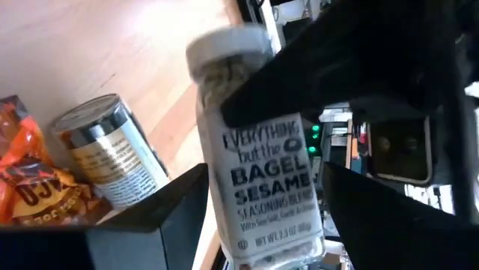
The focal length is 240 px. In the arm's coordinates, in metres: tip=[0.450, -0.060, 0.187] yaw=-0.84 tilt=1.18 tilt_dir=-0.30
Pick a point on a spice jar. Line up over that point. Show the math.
Spice jar: at (269, 172)
Going straight down, the gripper lands at: (261, 176)
Offset right in the image ~ -0.004 m
Offset up in the image ~ 0.002 m
Image right, in the arm's axes = (cos(yaw), sin(yaw)) = (cos(-0.84), sin(-0.84)) = (0.667, -0.745)
Image up, in the arm's axes = (-sin(yaw), cos(yaw)) = (0.745, 0.667)
Move = offset right * image right + offset up * image up = -0.004 * (0.667, -0.745) + 0.002 * (0.745, 0.667) = (-0.001, 0.004) m
Target = tip + move = (0.450, -0.060) + (-0.001, 0.004) = (0.449, -0.056) m
Distance to move = sqrt((-0.001)**2 + 0.004**2) = 0.004 m
Lined up before the move (within 0.02 m)? 0.004 < 0.02, so yes
